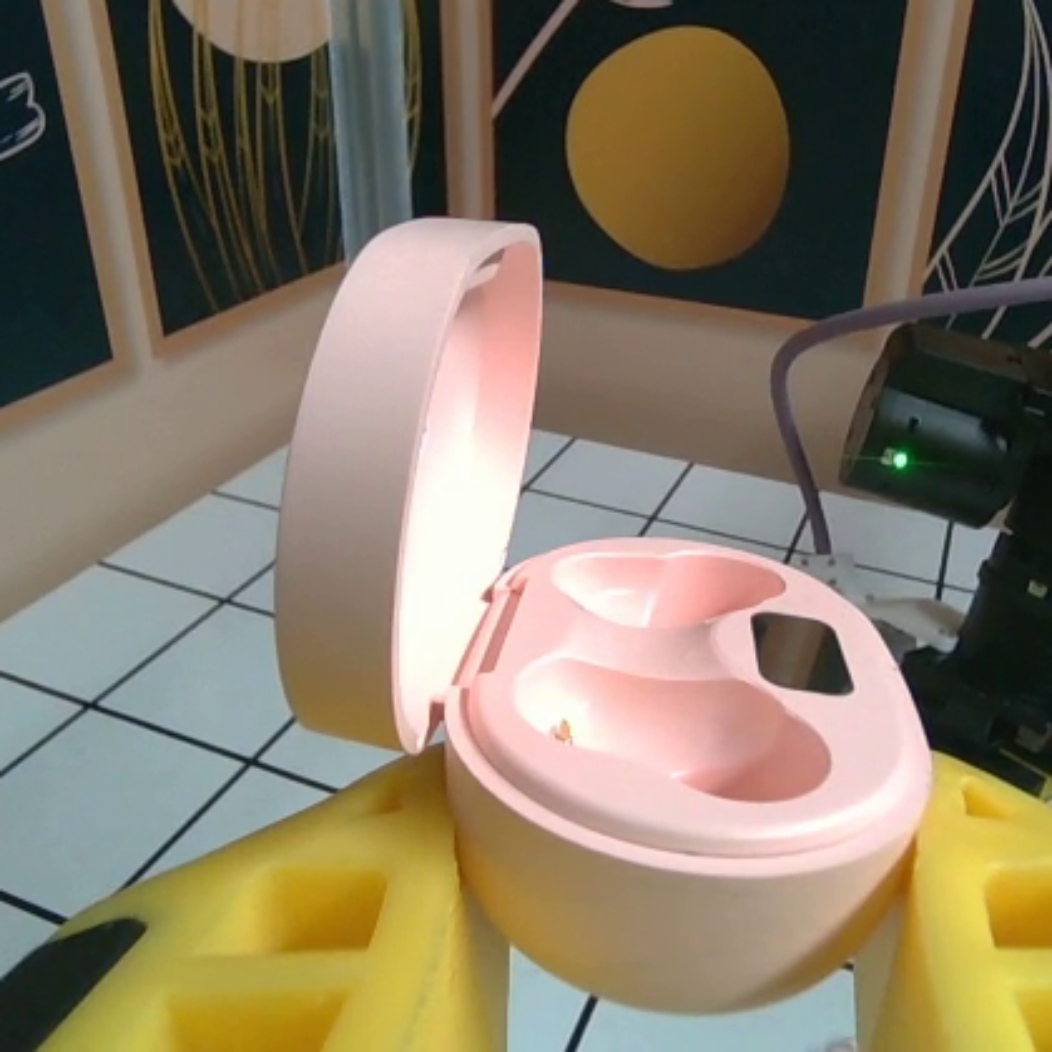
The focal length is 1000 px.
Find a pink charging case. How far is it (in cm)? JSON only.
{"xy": [686, 832], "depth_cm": 6.7}
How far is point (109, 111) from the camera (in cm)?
58.4
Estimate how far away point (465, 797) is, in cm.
7.6
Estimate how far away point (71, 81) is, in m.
0.556
